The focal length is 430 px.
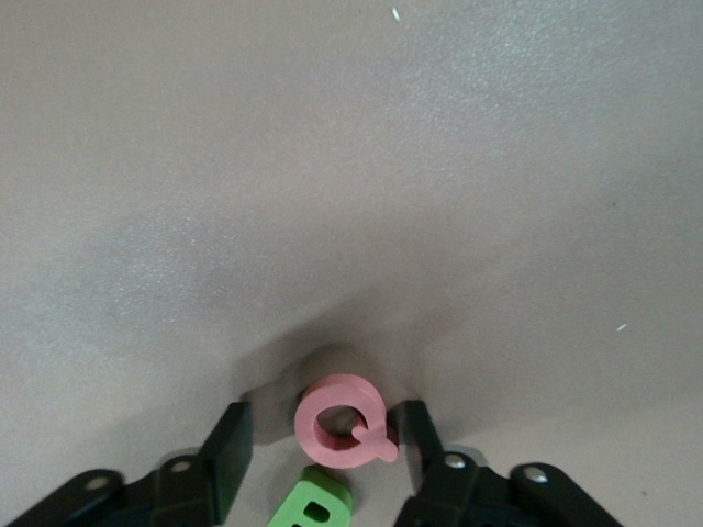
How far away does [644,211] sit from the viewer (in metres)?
0.133

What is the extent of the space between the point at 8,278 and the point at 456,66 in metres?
0.169

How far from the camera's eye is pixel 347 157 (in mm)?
135

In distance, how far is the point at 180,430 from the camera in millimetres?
160

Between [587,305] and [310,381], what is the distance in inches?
3.86

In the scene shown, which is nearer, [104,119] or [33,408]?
[104,119]

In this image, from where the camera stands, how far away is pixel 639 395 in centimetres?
14.6

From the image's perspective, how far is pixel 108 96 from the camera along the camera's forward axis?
0.445 ft

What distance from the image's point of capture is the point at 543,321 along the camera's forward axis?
0.466 feet

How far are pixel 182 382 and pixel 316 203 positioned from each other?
83 mm

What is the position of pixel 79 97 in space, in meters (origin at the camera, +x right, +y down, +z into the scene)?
(-0.089, -0.054, 0.136)

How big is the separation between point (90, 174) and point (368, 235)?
9.5cm

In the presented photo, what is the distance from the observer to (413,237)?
139 mm

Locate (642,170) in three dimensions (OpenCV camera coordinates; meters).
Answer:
(0.089, -0.029, 0.131)

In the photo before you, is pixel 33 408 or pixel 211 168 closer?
pixel 211 168

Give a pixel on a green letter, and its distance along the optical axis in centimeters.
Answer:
(310, 503), 16.0 centimeters

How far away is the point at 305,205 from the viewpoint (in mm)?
139

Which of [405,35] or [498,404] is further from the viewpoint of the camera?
[498,404]
